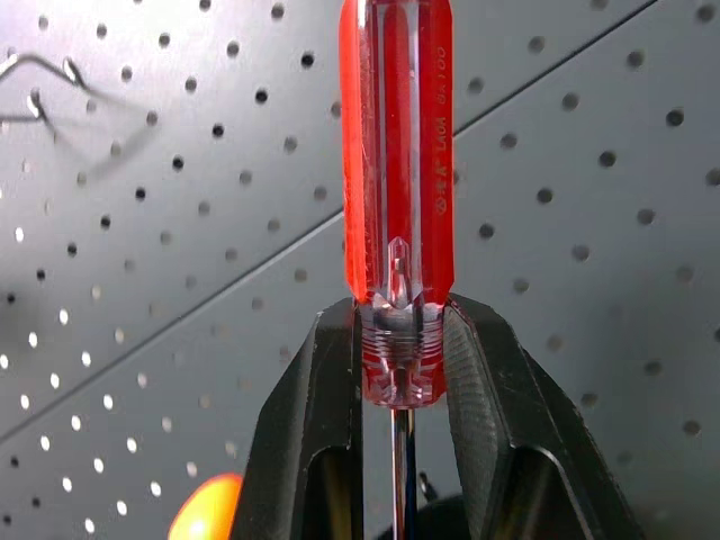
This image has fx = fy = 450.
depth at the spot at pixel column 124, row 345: 0.227 meters.
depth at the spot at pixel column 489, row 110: 0.174 meters.
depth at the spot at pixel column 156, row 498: 0.226 meters.
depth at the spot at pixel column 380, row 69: 0.090 meters.
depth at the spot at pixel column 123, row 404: 0.228 meters.
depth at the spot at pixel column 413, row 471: 0.103 meters.
